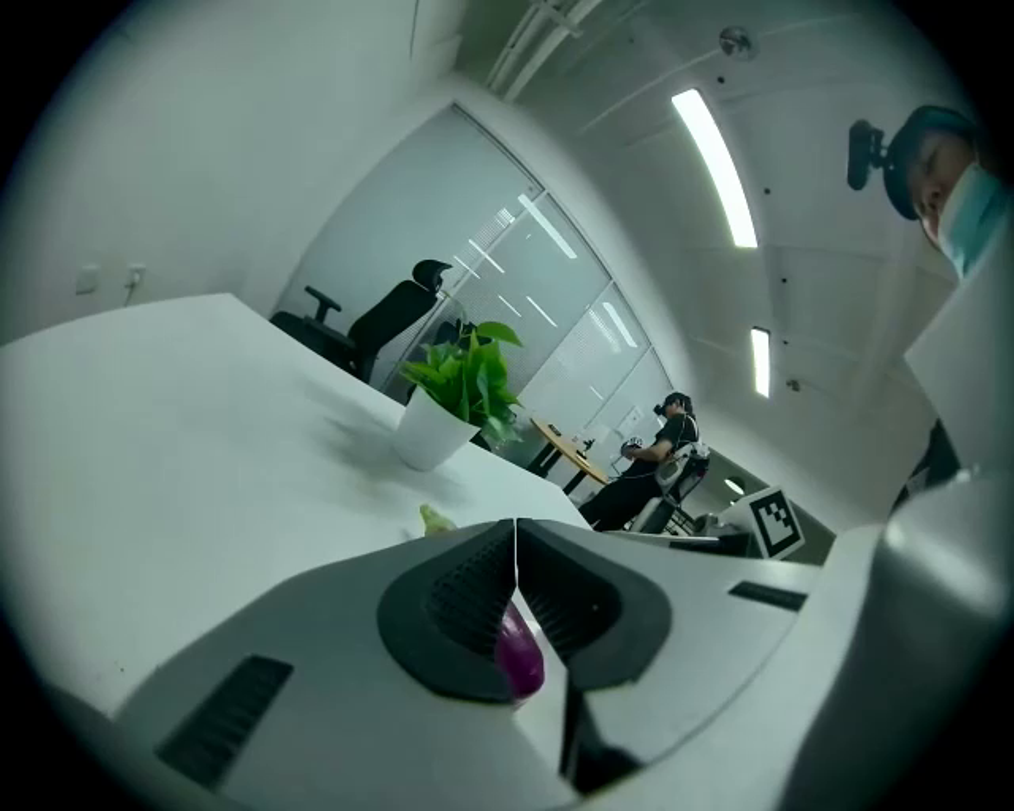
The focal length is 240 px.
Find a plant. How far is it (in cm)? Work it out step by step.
Location: (466, 379)
Edges: (406, 378), (505, 381)
Size in the image = sqrt((505 - 406)**2 + (381 - 378)**2) = 99 px
True size ~ 12.2 cm
Distance = focal length * true size / size in the image = 240 * 12.2 / 99 = 29.6 cm
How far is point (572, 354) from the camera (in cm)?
240.7
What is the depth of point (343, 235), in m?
1.308
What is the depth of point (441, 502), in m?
0.282
